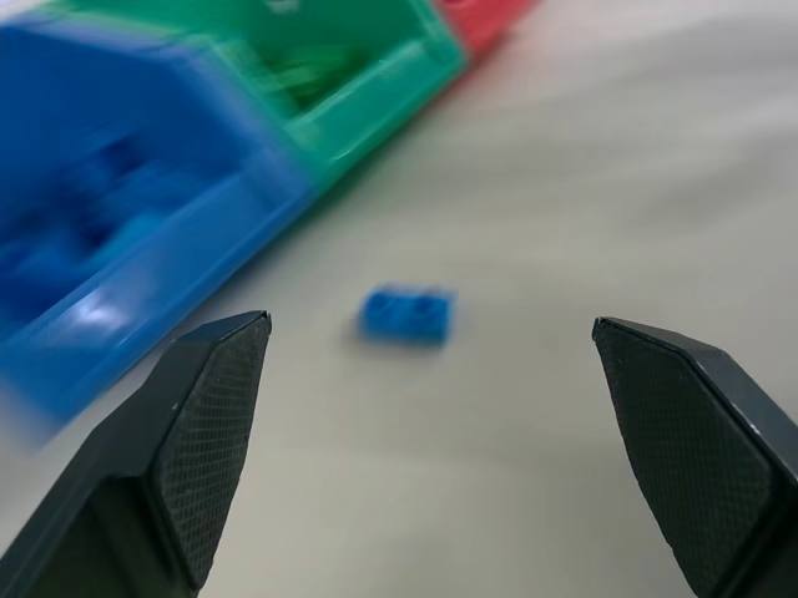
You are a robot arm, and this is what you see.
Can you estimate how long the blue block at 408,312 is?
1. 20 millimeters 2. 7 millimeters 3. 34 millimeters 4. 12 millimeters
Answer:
3. 34 millimeters
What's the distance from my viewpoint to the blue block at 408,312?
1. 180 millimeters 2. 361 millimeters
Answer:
1. 180 millimeters
